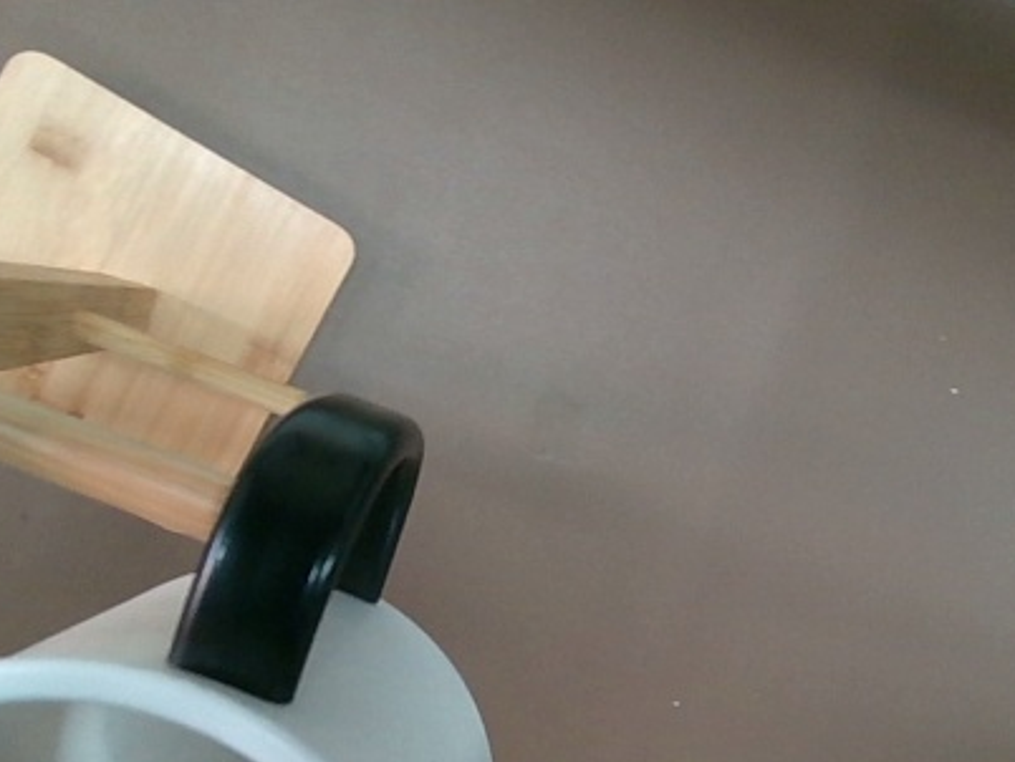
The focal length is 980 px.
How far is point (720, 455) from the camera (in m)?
0.501
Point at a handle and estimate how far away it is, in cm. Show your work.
Location: (319, 500)
Endpoints: (247, 693), (357, 400)
Apparent size = √((357 − 247)² + (693 − 400)²) = 313 px
Physical size ≈ 4.0 cm
Distance = focal length × physical size ÷ apparent size = 980 × 4.0 ÷ 313 = 12.5 cm
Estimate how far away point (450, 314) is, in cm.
46.3
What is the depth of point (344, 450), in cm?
12.5
